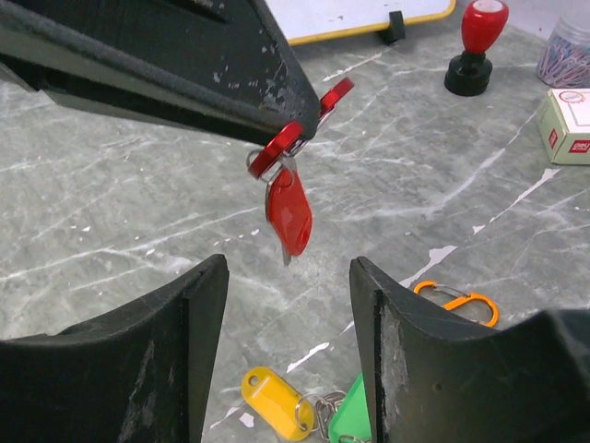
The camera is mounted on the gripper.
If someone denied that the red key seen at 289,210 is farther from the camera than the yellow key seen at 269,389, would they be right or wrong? right
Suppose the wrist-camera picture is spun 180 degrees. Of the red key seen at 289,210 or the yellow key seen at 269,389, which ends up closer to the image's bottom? the red key
